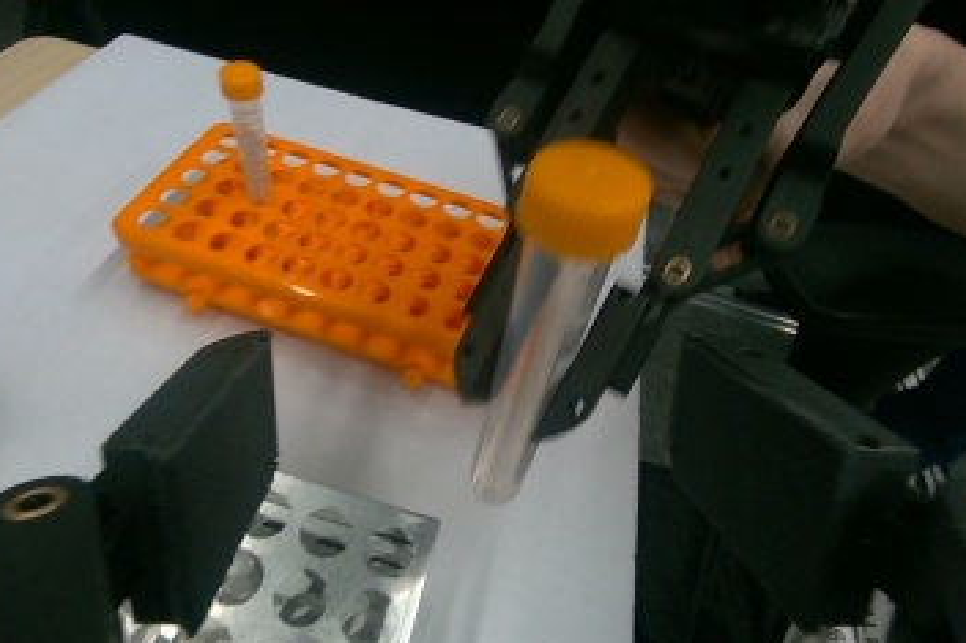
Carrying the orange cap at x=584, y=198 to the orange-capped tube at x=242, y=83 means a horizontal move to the left in the frame.
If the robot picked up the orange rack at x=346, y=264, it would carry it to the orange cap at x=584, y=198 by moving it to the right in the frame.
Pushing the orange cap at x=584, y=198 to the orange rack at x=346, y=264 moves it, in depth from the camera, farther
